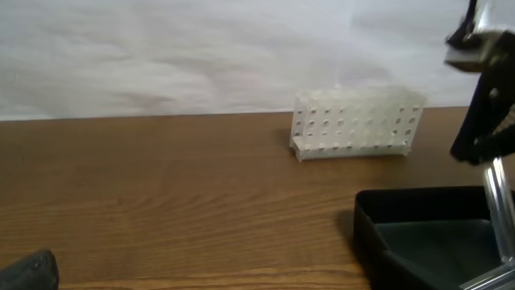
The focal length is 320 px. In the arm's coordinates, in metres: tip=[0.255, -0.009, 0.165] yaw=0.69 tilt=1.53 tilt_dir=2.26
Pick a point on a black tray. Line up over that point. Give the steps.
Black tray: pixel (418, 245)
Where the gripper would land: below the picture
Offset right in the picture: about 0.209 m
Offset up in the picture: about 0.183 m
Picture right, in the arm's axes = (cos(yaw), sin(yaw)) = (cos(0.69), sin(0.69)) = (0.771, 0.637)
Picture up, in the arm's axes = (-sin(yaw), cos(yaw)) = (-0.637, 0.771)
Move = offset right * picture right + offset up * picture up = 0.209 * (0.771, 0.637) + 0.183 * (-0.637, 0.771) = (0.045, 0.274) m
Goal = tip + move = (0.255, -0.009) + (0.045, 0.274) = (0.300, 0.265) m
Distance to move = sqrt(0.045^2 + 0.274^2) = 0.278 m
Already lined up (within 0.02 m)? 0.278 >= 0.02, so no
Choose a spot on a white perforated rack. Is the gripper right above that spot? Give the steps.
White perforated rack: pixel (358, 124)
Where the gripper would land: below the picture
Offset right in the picture: about 0.200 m
Offset up in the picture: about 0.364 m
Picture right, in the arm's axes = (cos(yaw), sin(yaw)) = (cos(0.69), sin(0.69)) = (0.771, 0.637)
Picture up, in the arm's axes = (-sin(yaw), cos(yaw)) = (-0.637, 0.771)
Move = offset right * picture right + offset up * picture up = 0.200 * (0.771, 0.637) + 0.364 * (-0.637, 0.771) = (-0.078, 0.408) m
Goal = tip + move = (0.255, -0.009) + (-0.078, 0.408) = (0.177, 0.399) m
Distance to move = sqrt((-0.078)^2 + 0.408^2) = 0.415 m
Lined up (within 0.02 m)? 0.415 >= 0.02, so no
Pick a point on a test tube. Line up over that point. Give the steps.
Test tube: pixel (501, 210)
Where the gripper would land: below the picture
Offset right in the picture: about 0.239 m
Offset up in the picture: about 0.149 m
Picture right, in the arm's axes = (cos(yaw), sin(yaw)) = (cos(0.69), sin(0.69)) = (0.771, 0.637)
Picture up, in the arm's axes = (-sin(yaw), cos(yaw)) = (-0.637, 0.771)
Move = offset right * picture right + offset up * picture up = 0.239 * (0.771, 0.637) + 0.149 * (-0.637, 0.771) = (0.089, 0.267) m
Goal = tip + move = (0.255, -0.009) + (0.089, 0.267) = (0.344, 0.258) m
Distance to move = sqrt(0.089^2 + 0.267^2) = 0.281 m
Already lined up (within 0.02 m)? 0.281 >= 0.02, so no
